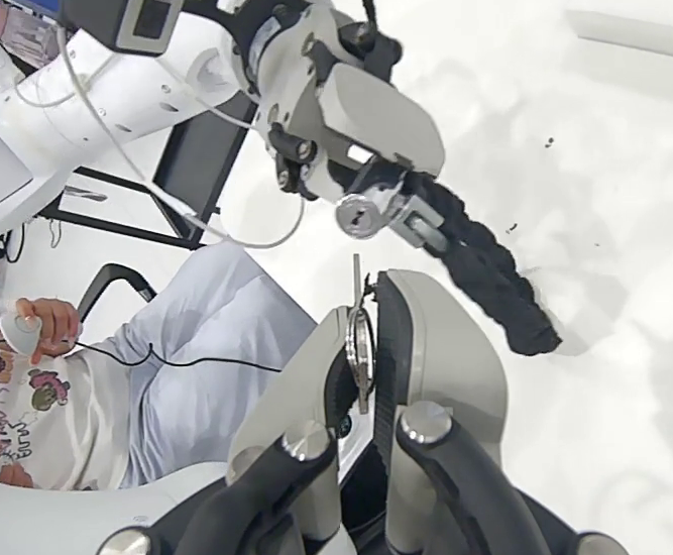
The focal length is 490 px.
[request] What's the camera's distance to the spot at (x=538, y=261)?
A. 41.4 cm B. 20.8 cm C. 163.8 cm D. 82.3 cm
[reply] A.
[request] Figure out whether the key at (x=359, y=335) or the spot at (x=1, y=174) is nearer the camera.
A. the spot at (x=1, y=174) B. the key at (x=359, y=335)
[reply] B.
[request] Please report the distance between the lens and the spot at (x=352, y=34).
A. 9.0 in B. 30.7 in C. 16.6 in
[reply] A.
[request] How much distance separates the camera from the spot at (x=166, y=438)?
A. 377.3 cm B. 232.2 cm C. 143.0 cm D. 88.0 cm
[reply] D.
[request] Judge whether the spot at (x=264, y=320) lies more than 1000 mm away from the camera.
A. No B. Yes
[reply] A.
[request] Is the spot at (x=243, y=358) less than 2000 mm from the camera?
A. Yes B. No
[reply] A.
